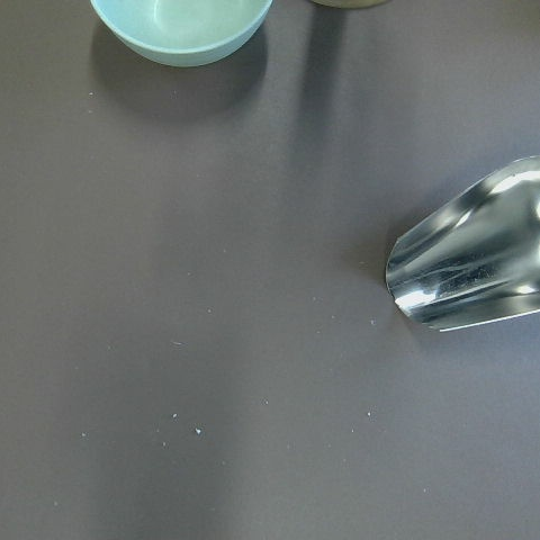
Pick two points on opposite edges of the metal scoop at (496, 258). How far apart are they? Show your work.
Physical size ~ 9.6 cm
Endpoints: (479, 181), (510, 317)
Apparent size = sqrt((510 - 479)**2 + (317 - 181)**2) = 139 px
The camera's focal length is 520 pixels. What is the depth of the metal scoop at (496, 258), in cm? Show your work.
Distance = focal length * physical size / apparent size = 520 * 9.6 / 139 = 35.9 cm
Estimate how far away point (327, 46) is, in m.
0.397
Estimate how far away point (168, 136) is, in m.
0.390
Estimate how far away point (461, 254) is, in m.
0.356
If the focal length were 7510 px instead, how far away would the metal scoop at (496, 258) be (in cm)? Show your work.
Distance = focal length * physical size / apparent size = 7510 * 9.6 / 139 = 518.7 cm
